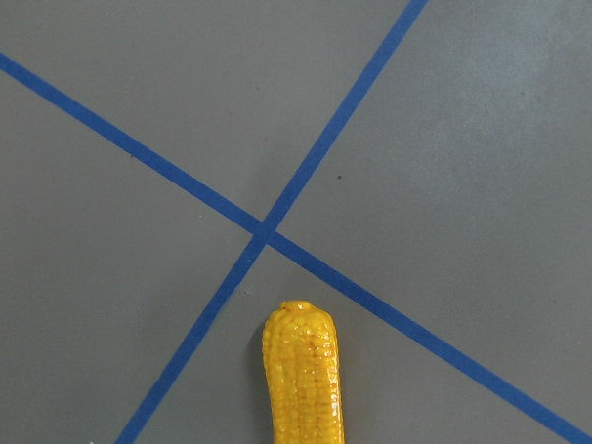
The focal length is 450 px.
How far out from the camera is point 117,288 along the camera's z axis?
29.6 centimetres

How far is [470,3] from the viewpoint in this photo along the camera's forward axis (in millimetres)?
295

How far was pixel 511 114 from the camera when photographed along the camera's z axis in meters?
0.29

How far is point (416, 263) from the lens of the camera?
28.7 centimetres

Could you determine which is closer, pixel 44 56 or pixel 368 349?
pixel 368 349

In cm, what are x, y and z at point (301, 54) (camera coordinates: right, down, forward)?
(0.4, -11.2, 29.9)

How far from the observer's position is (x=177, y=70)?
30.3 centimetres

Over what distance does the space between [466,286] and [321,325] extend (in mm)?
101

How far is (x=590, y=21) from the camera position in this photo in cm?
29.0

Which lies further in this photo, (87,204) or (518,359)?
(87,204)

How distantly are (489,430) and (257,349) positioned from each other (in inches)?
6.00

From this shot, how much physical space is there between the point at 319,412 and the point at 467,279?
0.12 metres

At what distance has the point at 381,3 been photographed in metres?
0.30

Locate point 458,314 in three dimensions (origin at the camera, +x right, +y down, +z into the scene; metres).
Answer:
(0.102, 0.058, 0.283)

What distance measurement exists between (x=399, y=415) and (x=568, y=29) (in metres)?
0.27

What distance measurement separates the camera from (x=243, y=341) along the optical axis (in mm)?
289

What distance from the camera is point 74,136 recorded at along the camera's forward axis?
0.30 m

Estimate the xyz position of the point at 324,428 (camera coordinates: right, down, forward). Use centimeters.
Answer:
(1.6, 11.3, 24.7)

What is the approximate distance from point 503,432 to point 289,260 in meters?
0.17

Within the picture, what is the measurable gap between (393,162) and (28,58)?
25.8 centimetres
